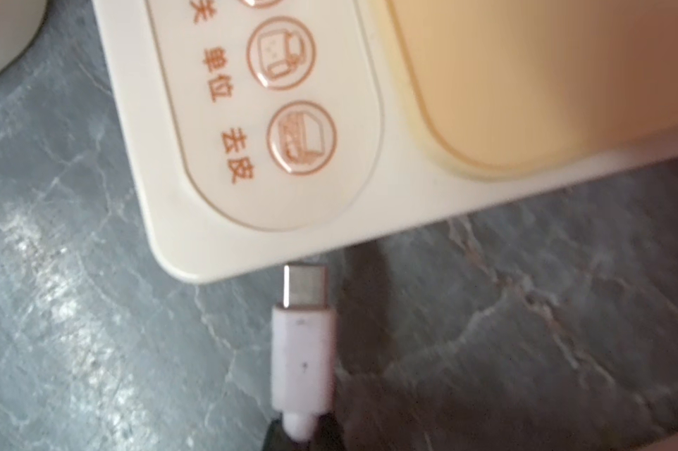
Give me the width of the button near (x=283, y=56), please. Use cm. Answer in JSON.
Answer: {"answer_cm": 1.2}
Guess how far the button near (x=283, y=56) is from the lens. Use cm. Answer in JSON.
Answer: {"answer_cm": 8.6}
